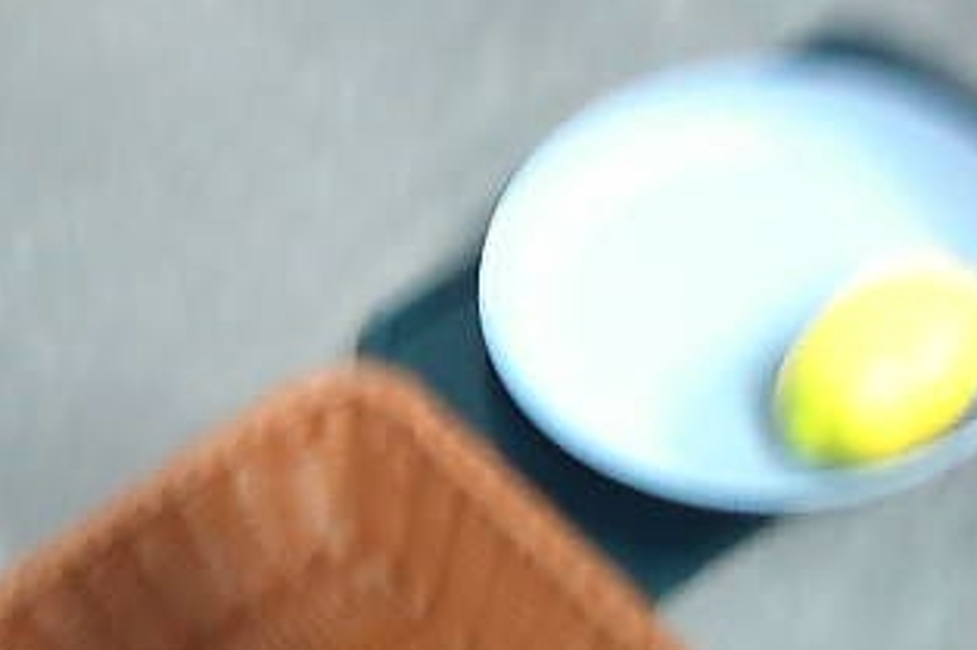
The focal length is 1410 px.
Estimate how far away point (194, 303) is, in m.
0.597
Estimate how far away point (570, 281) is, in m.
0.563
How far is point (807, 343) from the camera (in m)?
0.475
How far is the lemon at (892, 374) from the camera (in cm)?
45.9
